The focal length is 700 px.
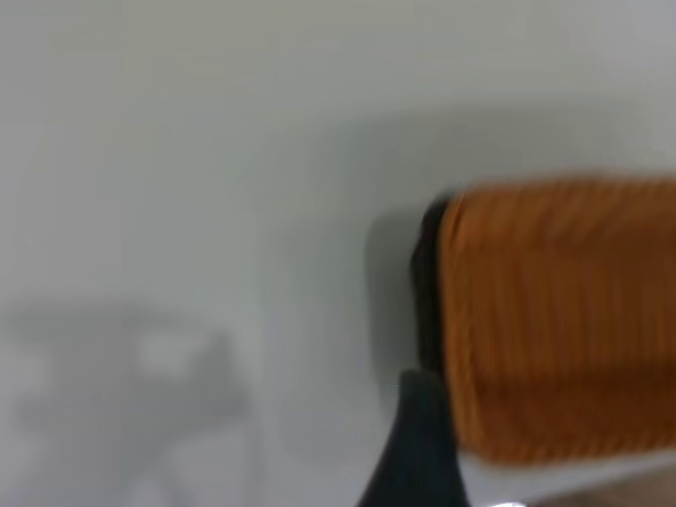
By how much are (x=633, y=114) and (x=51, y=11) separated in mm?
528

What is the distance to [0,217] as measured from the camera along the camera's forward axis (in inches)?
20.85

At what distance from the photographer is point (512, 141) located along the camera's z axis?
64.5cm

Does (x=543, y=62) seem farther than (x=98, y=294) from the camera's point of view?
Yes

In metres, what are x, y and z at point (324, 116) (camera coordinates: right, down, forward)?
(-0.012, -0.118, 0.603)

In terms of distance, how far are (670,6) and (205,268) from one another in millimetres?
536

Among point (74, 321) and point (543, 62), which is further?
point (543, 62)

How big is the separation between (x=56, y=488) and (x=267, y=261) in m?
0.229

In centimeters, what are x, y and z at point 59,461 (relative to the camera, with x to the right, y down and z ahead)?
(-20.4, 15.3, 51.9)

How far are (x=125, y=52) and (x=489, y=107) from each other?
319 mm

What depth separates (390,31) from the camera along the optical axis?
0.630 m

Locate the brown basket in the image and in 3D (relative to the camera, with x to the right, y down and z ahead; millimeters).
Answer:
[569, 321], at (187, 55, 563)

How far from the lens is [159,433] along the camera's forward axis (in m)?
0.537

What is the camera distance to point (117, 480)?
1.728 ft

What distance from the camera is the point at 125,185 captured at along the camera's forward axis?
555 millimetres

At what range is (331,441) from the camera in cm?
56.9

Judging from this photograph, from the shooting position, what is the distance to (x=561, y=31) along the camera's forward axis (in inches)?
26.59
